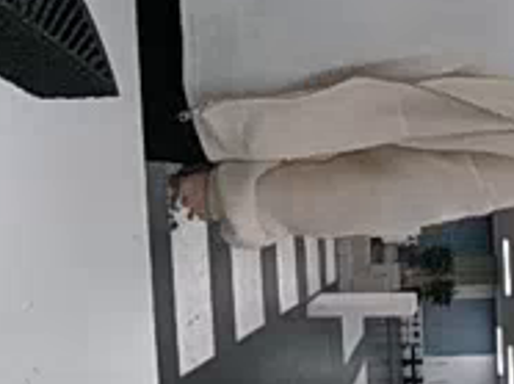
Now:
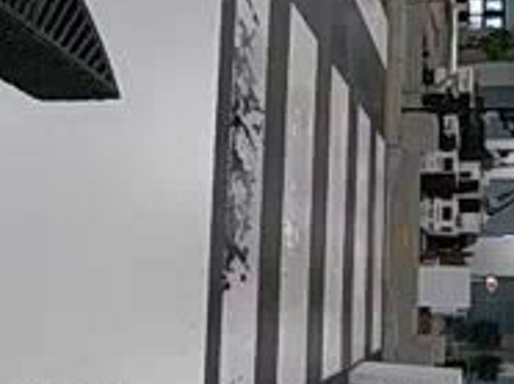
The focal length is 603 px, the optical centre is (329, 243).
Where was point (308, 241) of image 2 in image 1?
hidden
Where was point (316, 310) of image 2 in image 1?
[268, 247]
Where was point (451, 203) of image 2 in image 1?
hidden
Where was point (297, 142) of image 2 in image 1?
hidden
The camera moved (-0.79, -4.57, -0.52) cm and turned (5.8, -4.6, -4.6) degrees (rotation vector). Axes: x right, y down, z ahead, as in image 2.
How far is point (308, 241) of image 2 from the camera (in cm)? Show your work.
Match in image 1: hidden, so can't triangulate
Estimated depth ≈ 374.7 cm
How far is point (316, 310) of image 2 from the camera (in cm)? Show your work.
Match in image 1: (268, 247)
Lens distortion: small
Without the rotation = (268, 247) rotated by (-5.8, 4.6, 4.6) degrees = (314, 305)
Shift in y = 305 - 310 = -5 px, too small to triangulate
Estimated depth ≈ 395.6 cm
